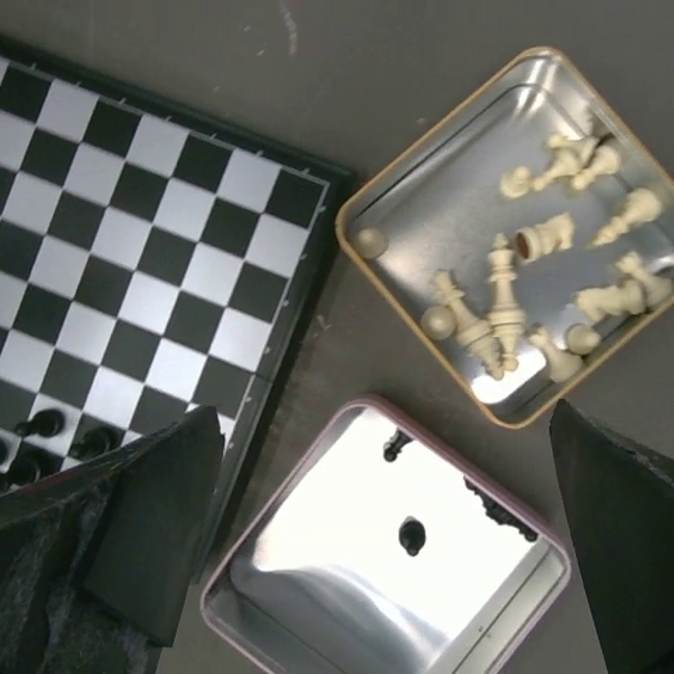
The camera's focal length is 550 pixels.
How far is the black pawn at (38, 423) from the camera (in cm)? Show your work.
Real size ≈ 3.2 cm
Opposite edges: (18, 423), (63, 423)
Apparent size = 63 − 18 = 45 px
Depth = focal length × real size / apparent size = 550 × 3.2 / 45 = 39.1 cm
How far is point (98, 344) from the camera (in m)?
0.39
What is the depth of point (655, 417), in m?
0.40
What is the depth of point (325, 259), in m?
0.39
